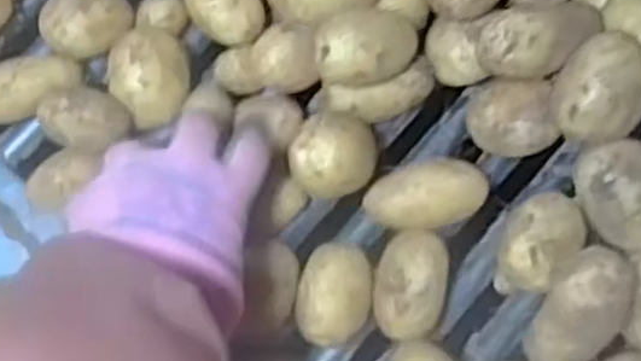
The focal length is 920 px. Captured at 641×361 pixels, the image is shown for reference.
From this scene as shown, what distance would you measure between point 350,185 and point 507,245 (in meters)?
0.087

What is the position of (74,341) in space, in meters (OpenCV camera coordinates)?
(-0.086, 0.056, 0.315)

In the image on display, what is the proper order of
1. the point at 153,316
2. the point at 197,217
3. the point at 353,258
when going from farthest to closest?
the point at 353,258 → the point at 197,217 → the point at 153,316

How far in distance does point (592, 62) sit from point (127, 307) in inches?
10.94

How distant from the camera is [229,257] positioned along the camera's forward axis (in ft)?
1.333

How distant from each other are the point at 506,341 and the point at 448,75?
0.491 feet

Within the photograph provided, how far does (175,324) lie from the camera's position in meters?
0.340

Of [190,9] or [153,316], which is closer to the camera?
[153,316]

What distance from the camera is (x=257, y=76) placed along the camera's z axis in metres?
0.518

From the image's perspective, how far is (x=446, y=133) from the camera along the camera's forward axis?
0.545 metres

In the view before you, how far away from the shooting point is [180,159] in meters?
0.436

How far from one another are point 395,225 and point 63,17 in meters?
0.219

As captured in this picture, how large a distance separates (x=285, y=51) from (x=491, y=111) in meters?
0.117

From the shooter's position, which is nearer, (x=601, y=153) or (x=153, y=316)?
(x=153, y=316)

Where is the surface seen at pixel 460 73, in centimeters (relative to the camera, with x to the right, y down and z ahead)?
(7.7, -6.0, 52.8)

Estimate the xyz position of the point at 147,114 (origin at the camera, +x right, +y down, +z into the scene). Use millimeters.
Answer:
(-97, -37, 511)

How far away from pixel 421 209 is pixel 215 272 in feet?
0.459

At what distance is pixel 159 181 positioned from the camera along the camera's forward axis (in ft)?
1.372

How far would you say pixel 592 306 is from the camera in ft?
1.543

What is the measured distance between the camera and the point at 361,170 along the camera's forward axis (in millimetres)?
498

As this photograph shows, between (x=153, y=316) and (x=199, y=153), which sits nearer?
(x=153, y=316)

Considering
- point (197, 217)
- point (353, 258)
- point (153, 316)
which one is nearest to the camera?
point (153, 316)

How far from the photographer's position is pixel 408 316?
1.587 feet
